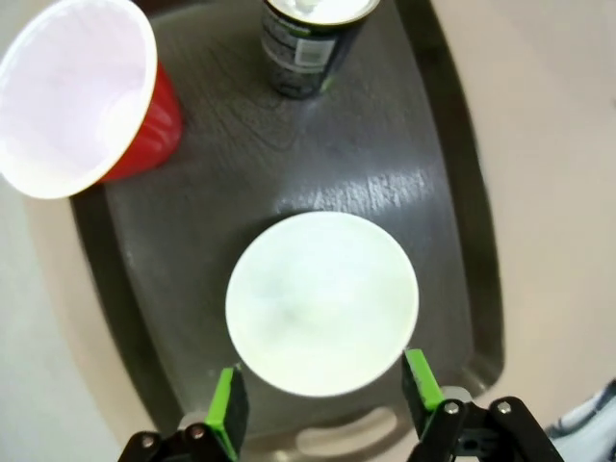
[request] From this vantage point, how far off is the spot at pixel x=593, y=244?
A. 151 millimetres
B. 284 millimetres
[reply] B
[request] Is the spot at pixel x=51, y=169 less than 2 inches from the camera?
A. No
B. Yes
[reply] A
